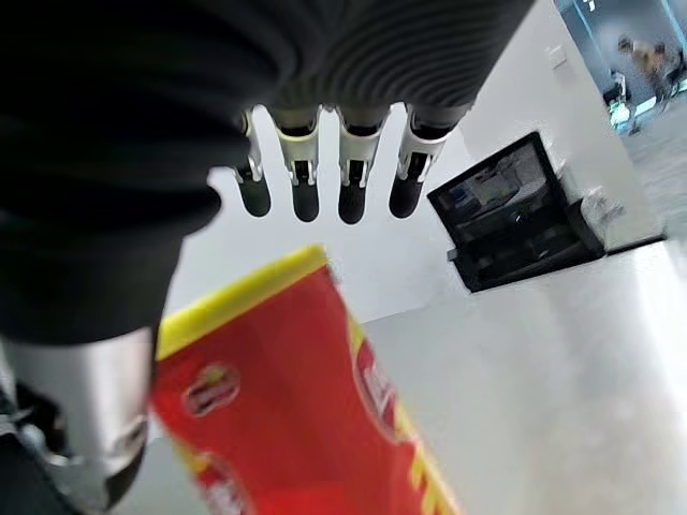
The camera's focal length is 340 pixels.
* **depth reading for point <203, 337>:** 99 millimeters.
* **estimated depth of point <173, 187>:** 53 millimeters.
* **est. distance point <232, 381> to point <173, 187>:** 65 millimeters.
